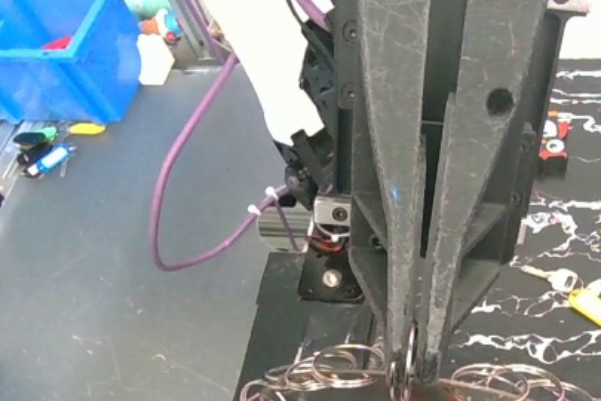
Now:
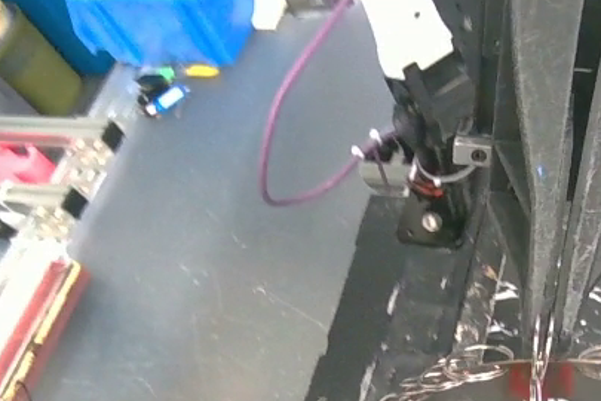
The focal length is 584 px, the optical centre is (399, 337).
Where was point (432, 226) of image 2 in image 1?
[332, 282]
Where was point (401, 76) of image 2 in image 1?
[289, 142]
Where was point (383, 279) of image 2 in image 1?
[287, 338]
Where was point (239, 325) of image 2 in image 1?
[139, 396]
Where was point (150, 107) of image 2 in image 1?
[31, 167]
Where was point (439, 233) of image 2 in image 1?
[340, 289]
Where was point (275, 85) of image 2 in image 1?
[165, 142]
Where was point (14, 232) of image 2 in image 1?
out of view
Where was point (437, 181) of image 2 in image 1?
[334, 237]
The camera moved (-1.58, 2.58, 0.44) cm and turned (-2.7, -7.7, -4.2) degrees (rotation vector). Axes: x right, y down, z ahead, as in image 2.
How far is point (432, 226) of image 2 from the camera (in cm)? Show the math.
Same point in image 1: (332, 282)
Lens distortion: small
Without the rotation = (332, 282) rotated by (2.7, 7.7, 4.2) degrees = (416, 253)
Disparity in y = 253 − 226 = 27 px
Pixels from centre = 253 − 337 = -84 px
Depth = (focal length × move down − pixels from centre × move ahead) / disparity = (584 × 2.58 − (-84) × 0.44) / 27 = (1506.72 − (-36.96)) / 27 = 1543.68 / 27 = 57.2 cm
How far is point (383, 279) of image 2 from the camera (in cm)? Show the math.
Same point in image 1: (287, 338)
Lens distortion: small
Without the rotation = (287, 338) rotated by (2.7, 7.7, 4.2) degrees = (368, 305)
Disparity in y = 305 − 279 = 26 px
Pixels from centre = 305 − 337 = -32 px
Depth = (focal length × move down − pixels from centre × move ahead) / disparity = (584 × 2.58 − (-32) × 0.44) / 26 = (1506.72 − (-14.08)) / 26 = 1520.8 / 26 = 58.5 cm
